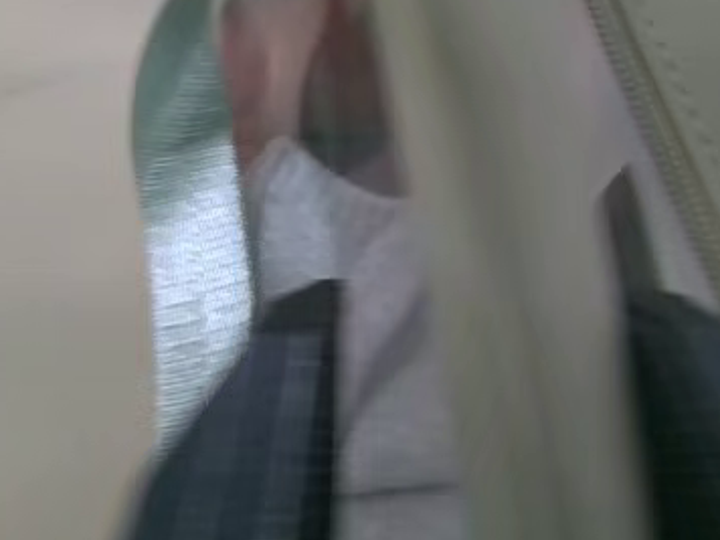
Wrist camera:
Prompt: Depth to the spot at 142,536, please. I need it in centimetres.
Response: 6.1 cm.

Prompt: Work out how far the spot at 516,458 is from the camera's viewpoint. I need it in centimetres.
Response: 7.5 cm.

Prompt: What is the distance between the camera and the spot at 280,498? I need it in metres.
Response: 0.061 m.

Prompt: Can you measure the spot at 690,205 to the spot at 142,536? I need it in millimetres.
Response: 74 mm.

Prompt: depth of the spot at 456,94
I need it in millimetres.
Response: 83 mm.

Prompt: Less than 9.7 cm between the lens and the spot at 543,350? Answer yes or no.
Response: Yes.

